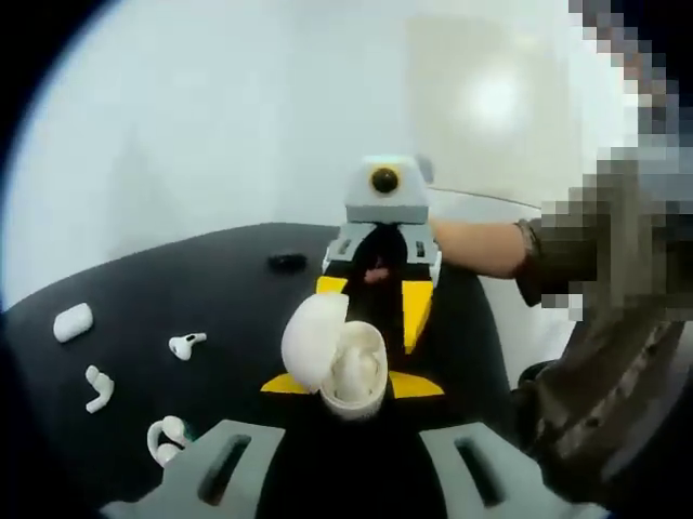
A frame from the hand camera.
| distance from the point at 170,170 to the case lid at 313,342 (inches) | 25.5 |
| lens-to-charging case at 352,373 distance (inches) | 3.4 |
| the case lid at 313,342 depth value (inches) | 3.5 |
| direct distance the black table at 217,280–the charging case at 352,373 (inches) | 9.4 |
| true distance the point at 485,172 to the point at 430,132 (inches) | 7.9 |
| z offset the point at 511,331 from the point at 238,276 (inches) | 13.6 |
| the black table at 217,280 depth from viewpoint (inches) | 9.9 |
